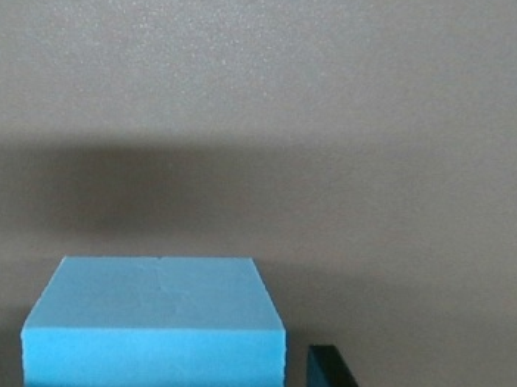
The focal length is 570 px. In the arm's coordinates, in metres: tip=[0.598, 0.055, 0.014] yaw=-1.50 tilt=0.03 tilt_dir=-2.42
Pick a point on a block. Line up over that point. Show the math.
Block: pixel (153, 371)
Where the gripper would land: (141, 355)
Error right in the picture: about 0.005 m
Error up in the picture: about 0.013 m (measured in the arm's xy plane; from this camera angle, the point appears below the landing spot)
Picture right, in the arm's axes = (cos(yaw), sin(yaw)) = (cos(-1.50), sin(-1.50)) = (0.071, -0.997)
Picture up, in the arm's axes = (-sin(yaw), cos(yaw)) = (0.997, 0.071)
Move = error right * picture right + error up * picture up = 0.005 * (0.071, -0.997) + 0.013 * (0.997, 0.071) = (0.013, -0.004) m
New position = tip + move = (0.598, 0.055) + (0.013, -0.004) = (0.611, 0.051) m
Length of the move = sqrt(0.013^2 + (-0.004)^2) = 0.014 m
Lined up before the move (within 0.02 m)? 0.014 < 0.02, so yes
